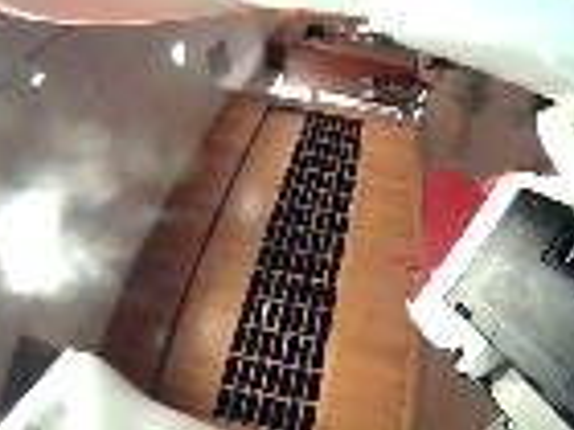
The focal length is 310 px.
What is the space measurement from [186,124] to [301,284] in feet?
7.37

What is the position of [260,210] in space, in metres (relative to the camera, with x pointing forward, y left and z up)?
(3.465, 0.297, 0.050)

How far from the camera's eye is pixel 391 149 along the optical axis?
3.85m

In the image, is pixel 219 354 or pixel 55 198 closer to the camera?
pixel 55 198

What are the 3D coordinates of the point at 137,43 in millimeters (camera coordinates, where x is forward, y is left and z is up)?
(2506, 1356, 1552)

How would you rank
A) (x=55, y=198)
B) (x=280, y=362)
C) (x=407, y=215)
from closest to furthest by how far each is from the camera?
(x=55, y=198) < (x=280, y=362) < (x=407, y=215)

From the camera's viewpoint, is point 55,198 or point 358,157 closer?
point 55,198

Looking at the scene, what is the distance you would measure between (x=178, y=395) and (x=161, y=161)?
7.723ft

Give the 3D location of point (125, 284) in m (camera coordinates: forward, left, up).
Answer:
(3.040, 1.709, -0.675)

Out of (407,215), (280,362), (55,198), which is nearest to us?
(55,198)

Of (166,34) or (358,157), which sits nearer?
(166,34)

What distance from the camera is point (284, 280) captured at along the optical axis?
3043mm

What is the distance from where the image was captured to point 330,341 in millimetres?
2701

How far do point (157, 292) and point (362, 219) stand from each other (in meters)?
2.29

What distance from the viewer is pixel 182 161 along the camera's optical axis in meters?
3.65

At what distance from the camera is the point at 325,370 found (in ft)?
8.42

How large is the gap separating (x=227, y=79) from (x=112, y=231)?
2.51 metres

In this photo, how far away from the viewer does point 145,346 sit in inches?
107.10

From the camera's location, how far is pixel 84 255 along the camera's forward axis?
97.80 inches

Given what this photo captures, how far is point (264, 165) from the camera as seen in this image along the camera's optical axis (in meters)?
3.80

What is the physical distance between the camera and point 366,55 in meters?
4.85

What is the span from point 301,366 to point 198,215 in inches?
76.58

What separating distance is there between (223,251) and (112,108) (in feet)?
5.65
